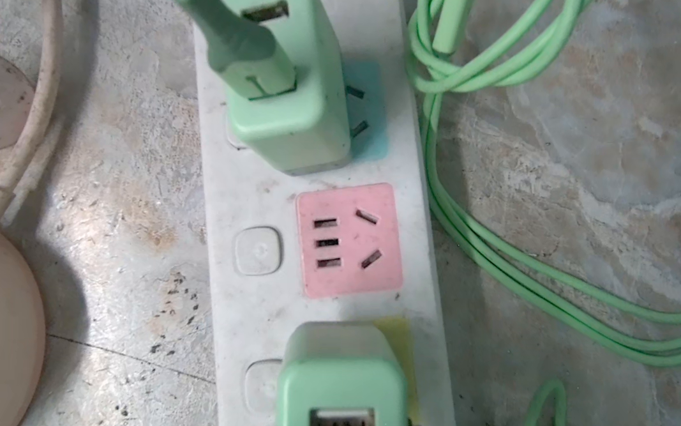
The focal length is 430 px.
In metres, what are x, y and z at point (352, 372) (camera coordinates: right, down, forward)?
(0.003, 0.029, 0.083)

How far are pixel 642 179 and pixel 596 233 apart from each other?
2.8 centimetres

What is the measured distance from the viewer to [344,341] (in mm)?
94

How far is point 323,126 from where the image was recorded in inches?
4.20

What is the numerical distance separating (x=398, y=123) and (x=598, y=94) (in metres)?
0.093

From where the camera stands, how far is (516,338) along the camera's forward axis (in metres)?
0.171

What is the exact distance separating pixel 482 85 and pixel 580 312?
99mm

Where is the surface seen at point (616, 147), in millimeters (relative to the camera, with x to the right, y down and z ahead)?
(113, -25, 177)

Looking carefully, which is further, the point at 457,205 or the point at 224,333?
the point at 457,205

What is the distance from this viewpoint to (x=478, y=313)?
17.2cm

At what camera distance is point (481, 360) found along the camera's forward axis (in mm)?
171

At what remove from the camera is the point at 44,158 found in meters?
0.185

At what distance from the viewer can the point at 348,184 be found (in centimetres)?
14.9

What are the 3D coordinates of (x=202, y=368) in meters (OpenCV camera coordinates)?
(-0.055, 0.059, 0.174)

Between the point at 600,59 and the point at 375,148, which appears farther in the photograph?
the point at 600,59

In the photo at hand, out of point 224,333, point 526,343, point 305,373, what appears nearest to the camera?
point 305,373

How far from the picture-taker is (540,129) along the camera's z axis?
179 millimetres

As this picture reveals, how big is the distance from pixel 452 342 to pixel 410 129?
0.265 ft

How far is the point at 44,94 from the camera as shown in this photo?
17.4 centimetres

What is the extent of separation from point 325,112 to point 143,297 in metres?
0.120

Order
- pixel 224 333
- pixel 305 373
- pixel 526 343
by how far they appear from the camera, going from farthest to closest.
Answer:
pixel 526 343
pixel 224 333
pixel 305 373

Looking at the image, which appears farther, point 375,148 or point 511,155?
point 511,155

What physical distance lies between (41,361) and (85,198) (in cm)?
6.3
